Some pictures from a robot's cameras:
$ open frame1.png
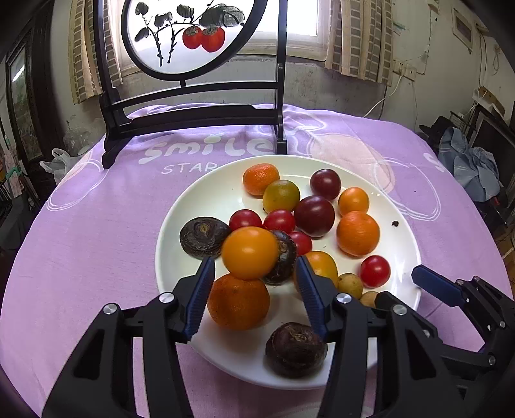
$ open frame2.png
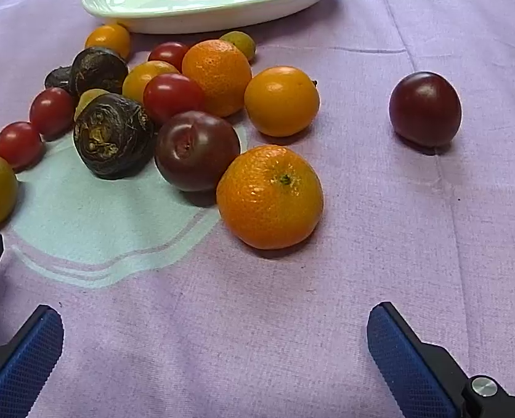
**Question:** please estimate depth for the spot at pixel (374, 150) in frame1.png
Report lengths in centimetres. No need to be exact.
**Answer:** 32

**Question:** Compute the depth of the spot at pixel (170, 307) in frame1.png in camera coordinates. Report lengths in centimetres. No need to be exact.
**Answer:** 7

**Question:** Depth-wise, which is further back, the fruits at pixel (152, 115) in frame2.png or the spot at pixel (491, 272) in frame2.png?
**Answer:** fruits at pixel (152, 115) in frame2.png

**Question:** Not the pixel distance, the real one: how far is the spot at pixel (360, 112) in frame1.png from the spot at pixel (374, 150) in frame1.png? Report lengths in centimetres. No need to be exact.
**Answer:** 76

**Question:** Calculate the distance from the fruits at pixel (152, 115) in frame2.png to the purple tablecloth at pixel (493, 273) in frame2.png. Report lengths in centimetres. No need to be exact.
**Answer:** 18

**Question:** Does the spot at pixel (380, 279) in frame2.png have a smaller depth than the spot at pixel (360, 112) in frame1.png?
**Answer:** yes

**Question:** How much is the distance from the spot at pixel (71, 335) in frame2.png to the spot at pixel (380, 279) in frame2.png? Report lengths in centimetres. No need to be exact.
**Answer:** 13

